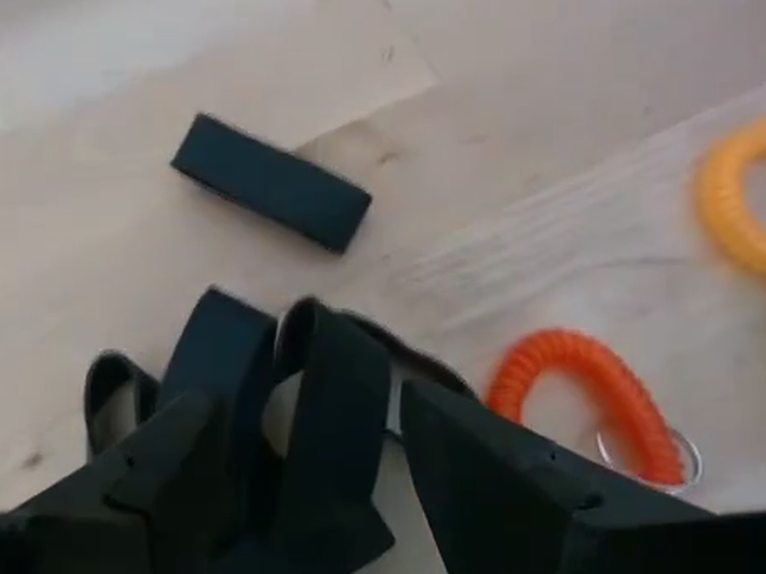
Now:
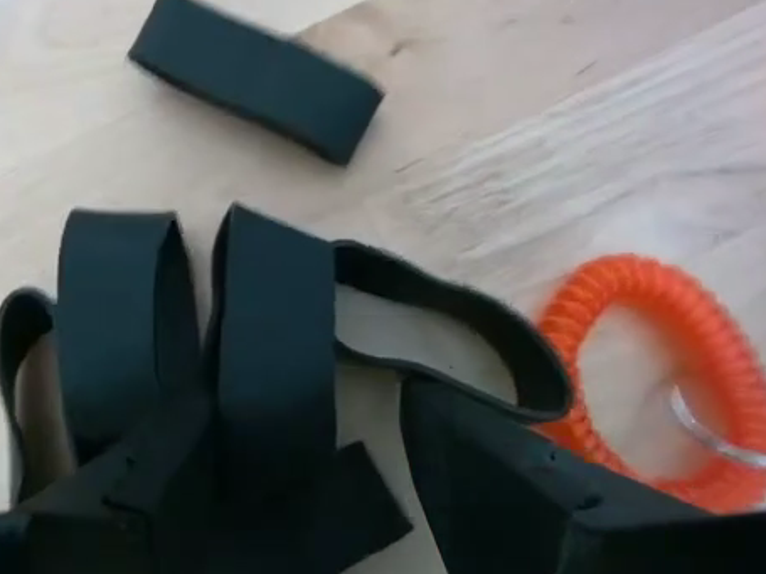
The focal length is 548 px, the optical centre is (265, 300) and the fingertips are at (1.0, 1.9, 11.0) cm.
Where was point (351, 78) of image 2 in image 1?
[348, 186]
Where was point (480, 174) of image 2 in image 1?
[449, 261]
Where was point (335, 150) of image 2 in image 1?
[335, 242]
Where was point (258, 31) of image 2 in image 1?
[274, 148]
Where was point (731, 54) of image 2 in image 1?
[649, 168]
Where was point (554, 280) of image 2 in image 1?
[505, 347]
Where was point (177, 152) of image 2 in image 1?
[207, 239]
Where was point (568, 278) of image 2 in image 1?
[513, 346]
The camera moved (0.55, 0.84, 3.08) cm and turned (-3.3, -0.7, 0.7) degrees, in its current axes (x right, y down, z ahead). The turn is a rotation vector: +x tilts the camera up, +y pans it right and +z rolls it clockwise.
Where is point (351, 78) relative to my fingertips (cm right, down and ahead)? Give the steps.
In image 1: (348, 186)
Lens distortion: small
With the camera's turn undone = (348, 186) rotated by (3.3, 0.7, -0.7) degrees = (354, 151)
Disparity in y = 151 - 78 = 73 px
Pixels from centre = 151 - 300 = -149 px
Depth = (focal length × move down - pixels from centre × move ahead) / disparity = (548 × 0.84 - (-149) × 3.08) / 73 = (460.32 - (-458.92)) / 73 = 919.24 / 73 = 12.6 cm
Right of the camera = (x - centre x) × depth / focal length = (351 - 265) × 12.6 / 548 = 2.0 cm
Down from the camera = (y - centre y) × depth / focal length = (78 - 300) × 12.6 / 548 = -5.1 cm
Offset = (right, down, depth) - fingertips = (2.0, -5.1, 12.6) - (1.0, 1.9, 11.0) = (1.0, -7.0, 1.6) cm
If I closed now, would that point be between the fingertips? no
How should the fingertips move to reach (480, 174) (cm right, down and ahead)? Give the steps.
In image 1: (449, 261)
Lens distortion: small
With the camera's turn undone = (449, 261) rotated by (3.3, 0.7, -0.7) degrees = (457, 227)
Disparity in y = 227 - 174 = 53 px
Pixels from centre = 227 - 300 = -73 px
Depth = (focal length × move down - pixels from centre × move ahead) / disparity = (548 × 0.84 - (-73) × 3.08) / 53 = (460.32 - (-224.84)) / 53 = 685.16 / 53 = 12.9 cm
Right of the camera = (x - centre x) × depth / focal length = (480 - 265) × 12.9 / 548 = 5.1 cm
Down from the camera = (y - centre y) × depth / focal length = (174 - 300) × 12.9 / 548 = -3.0 cm
Offset = (right, down, depth) - fingertips = (5.1, -3.0, 12.9) - (1.0, 1.9, 11.0) = (4.1, -4.9, 1.9) cm
If I closed now, would that point be between the fingertips? no
